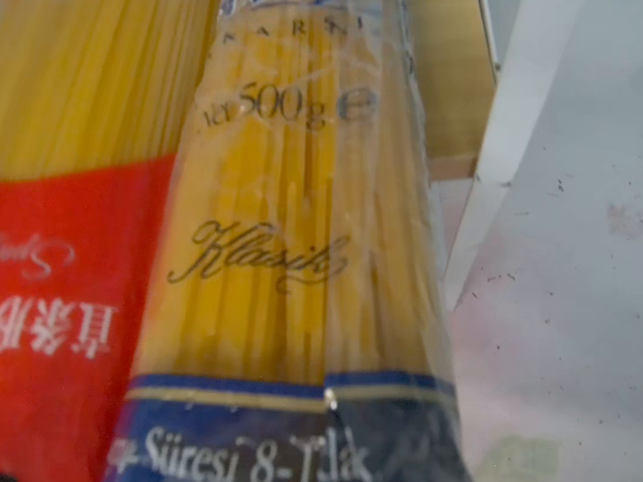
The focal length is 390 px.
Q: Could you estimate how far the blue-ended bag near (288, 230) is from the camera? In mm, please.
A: I'd estimate 87 millimetres.
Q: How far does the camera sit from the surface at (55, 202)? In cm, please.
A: Depth: 10.1 centimetres.
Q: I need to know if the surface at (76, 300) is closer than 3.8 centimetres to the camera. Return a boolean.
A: false
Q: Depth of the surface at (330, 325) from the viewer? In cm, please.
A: About 7.9 centimetres.
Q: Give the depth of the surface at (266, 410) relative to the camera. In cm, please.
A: Estimated at 7.4 centimetres.
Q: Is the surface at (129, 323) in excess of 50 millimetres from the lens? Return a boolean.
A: true
